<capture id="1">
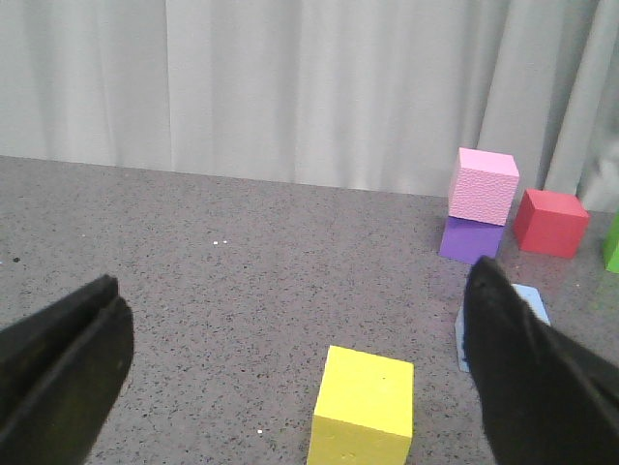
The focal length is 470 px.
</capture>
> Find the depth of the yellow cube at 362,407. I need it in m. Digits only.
0.296
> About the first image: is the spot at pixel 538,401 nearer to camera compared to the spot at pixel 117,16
Yes
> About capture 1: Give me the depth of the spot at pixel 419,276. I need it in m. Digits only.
0.530
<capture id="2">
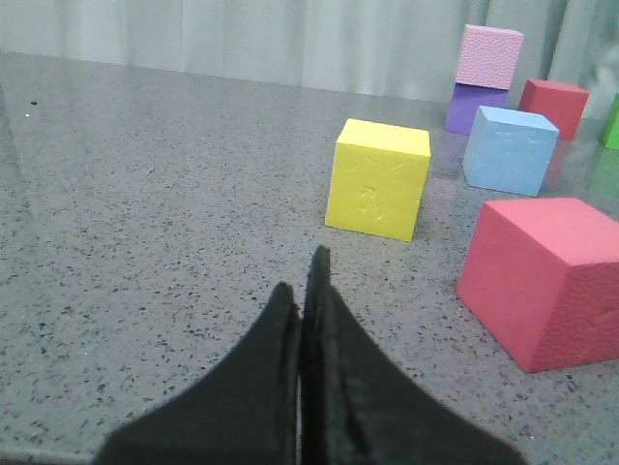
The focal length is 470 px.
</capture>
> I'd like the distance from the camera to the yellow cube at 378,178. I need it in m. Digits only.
0.306
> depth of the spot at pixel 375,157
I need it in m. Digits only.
0.301
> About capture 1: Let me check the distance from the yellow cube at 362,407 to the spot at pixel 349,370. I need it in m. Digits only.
0.030
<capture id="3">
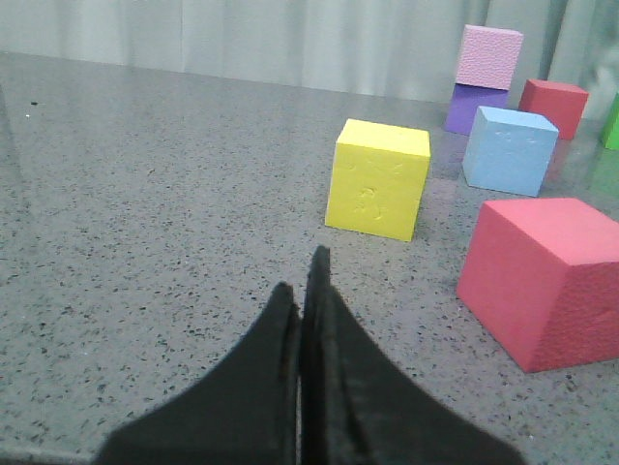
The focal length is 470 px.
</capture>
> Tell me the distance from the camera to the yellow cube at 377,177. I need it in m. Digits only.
0.306
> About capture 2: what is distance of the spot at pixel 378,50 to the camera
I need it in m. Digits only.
0.713
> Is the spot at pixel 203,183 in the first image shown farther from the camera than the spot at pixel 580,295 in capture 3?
Yes
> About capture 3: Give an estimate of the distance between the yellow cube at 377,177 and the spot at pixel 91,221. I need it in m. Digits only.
0.183
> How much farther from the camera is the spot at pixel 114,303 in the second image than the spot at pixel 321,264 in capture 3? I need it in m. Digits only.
0.103
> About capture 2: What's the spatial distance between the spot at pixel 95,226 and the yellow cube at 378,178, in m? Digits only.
0.180
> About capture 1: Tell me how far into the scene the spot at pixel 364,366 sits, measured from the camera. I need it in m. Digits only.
0.325
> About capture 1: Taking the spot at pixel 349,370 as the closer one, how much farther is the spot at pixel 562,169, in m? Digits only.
0.365
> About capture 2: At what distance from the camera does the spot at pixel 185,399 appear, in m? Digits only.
0.067
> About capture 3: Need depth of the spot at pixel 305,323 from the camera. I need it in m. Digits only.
0.122
